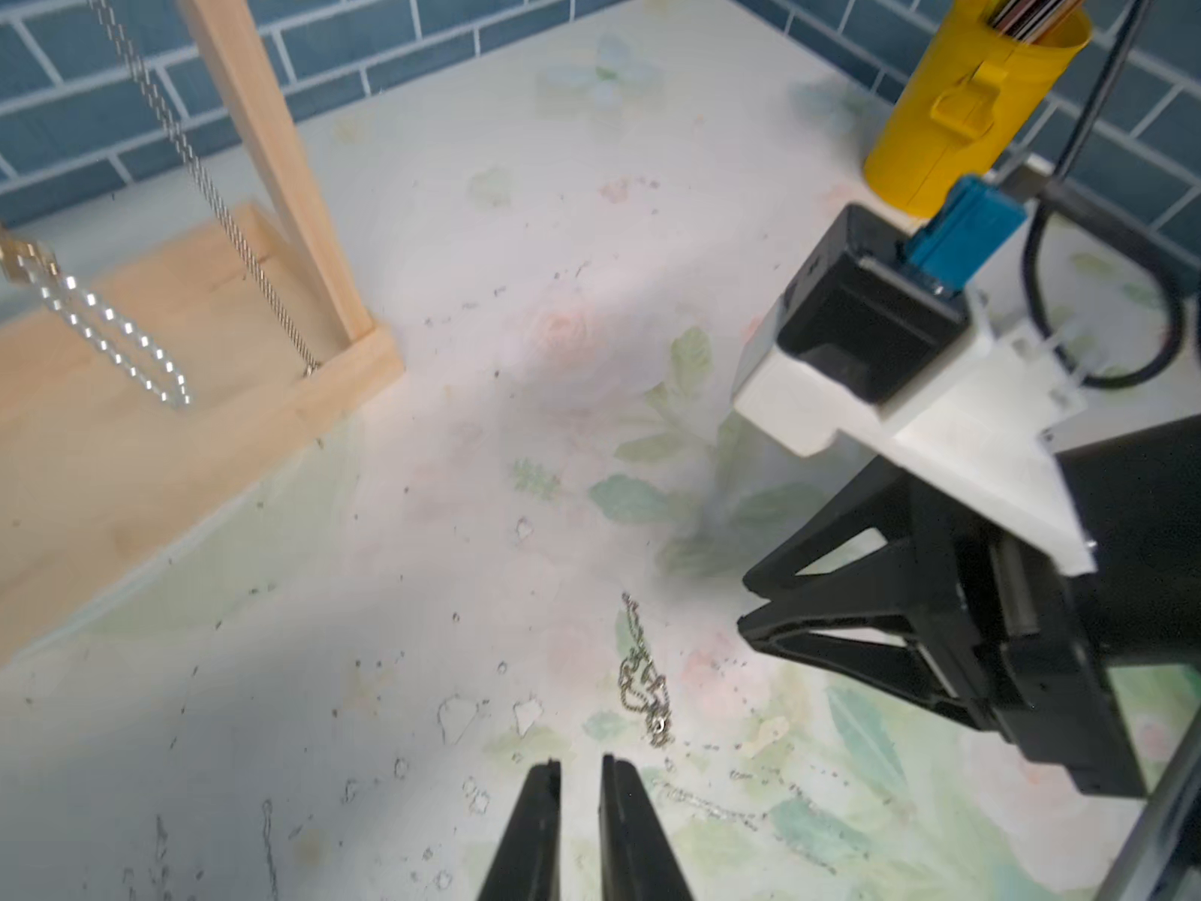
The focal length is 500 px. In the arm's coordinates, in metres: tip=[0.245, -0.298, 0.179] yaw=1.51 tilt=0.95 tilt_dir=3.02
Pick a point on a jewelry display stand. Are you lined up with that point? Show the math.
Jewelry display stand: pixel (42, 477)
Where the gripper would land if lowered vertically: (549, 764)
Gap right in the picture ≈ -0.290 m
Gap up in the picture ≈ 0.137 m
Picture right, in the arm's axes = (cos(yaw), sin(yaw)) = (cos(1.51), sin(1.51)) = (0.061, 0.998)
Picture up, in the arm's axes = (-sin(yaw), cos(yaw)) = (-0.998, 0.061)
Move = gap right · picture right + gap up · picture up = -0.290 · (0.061, 0.998) + 0.137 · (-0.998, 0.061) = (-0.154, -0.281) m
New position = tip + move = (0.245, -0.298) + (-0.154, -0.281) = (0.091, -0.579) m
Distance to move = √((-0.154)² + (-0.281)²) = 0.320 m
Lined up (within 0.02 m)? 0.320 ≥ 0.02, so no
